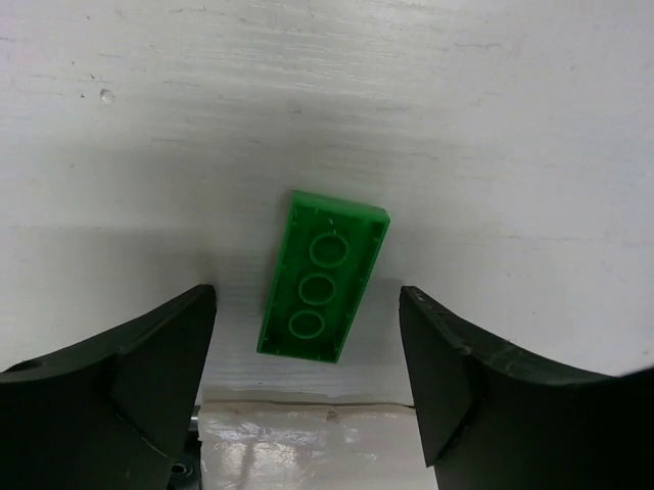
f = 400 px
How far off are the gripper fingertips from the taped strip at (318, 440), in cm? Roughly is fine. 9
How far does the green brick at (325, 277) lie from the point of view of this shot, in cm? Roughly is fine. 14
